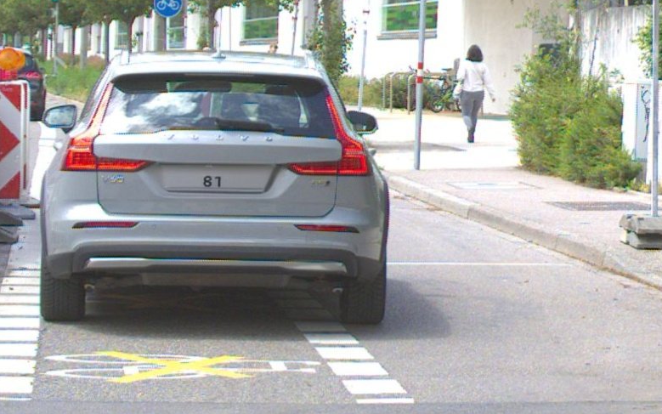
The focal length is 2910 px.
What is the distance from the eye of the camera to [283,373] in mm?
13720

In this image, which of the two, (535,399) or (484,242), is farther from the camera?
(484,242)

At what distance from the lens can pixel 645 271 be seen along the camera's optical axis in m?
20.2

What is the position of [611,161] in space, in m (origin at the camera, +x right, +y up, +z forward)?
(3.09, 0.49, 32.00)

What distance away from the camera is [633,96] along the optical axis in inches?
1277

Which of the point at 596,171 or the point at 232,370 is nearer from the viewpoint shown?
the point at 232,370

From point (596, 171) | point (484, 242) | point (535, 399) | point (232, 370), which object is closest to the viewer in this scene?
point (535, 399)

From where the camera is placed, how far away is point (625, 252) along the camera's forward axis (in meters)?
21.1

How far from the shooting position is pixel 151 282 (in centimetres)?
1506

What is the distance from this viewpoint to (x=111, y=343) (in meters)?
14.9

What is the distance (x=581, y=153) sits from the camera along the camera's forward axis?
34.7 metres

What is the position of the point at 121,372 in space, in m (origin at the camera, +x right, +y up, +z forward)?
(-0.96, -0.76, 13.48)

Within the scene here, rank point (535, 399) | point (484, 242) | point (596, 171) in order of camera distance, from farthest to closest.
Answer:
1. point (596, 171)
2. point (484, 242)
3. point (535, 399)

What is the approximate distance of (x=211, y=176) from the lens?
47.3 ft

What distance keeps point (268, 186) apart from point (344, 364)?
107 centimetres

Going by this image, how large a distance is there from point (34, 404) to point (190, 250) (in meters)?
2.26

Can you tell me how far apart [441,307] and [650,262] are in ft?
11.3

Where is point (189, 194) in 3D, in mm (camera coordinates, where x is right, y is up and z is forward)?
(-699, 62, 14362)

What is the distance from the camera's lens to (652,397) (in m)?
12.8

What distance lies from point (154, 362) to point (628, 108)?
19024 millimetres

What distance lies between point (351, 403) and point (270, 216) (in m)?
2.09

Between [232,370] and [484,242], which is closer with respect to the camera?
[232,370]

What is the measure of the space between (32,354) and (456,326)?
287 centimetres
